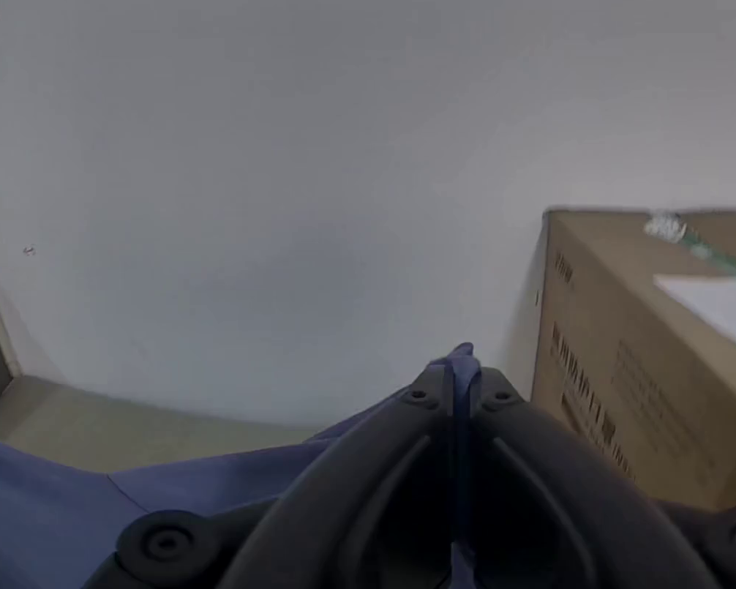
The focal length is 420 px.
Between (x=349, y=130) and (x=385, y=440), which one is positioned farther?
(x=349, y=130)

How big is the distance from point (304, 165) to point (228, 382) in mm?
540

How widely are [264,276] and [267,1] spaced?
0.523m

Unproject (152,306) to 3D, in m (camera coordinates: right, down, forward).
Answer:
(-0.498, 0.050, 0.904)

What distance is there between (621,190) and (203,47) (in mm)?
863

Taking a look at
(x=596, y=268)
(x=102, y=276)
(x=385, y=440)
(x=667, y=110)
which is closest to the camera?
(x=385, y=440)

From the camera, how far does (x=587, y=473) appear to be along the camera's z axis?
0.064 metres

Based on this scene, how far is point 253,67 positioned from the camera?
0.667 meters

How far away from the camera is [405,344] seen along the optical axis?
0.871 meters

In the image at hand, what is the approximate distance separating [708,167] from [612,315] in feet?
1.723

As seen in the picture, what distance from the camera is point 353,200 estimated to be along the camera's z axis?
75.3 centimetres

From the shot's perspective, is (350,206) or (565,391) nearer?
(565,391)

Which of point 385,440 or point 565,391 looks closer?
point 385,440

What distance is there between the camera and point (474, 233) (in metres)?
0.756

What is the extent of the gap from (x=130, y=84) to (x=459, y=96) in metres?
0.663

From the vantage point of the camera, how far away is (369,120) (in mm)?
687

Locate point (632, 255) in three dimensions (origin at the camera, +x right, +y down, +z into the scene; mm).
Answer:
(364, -40, 497)

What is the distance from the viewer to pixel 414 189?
0.733 meters

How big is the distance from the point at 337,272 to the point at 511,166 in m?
0.388

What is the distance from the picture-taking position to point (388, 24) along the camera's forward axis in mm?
610

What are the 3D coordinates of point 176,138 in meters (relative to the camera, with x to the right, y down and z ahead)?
(-0.389, -0.280, 0.738)

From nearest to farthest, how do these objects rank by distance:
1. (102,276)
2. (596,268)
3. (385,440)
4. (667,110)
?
(385,440), (596,268), (667,110), (102,276)

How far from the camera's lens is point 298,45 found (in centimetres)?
64.2
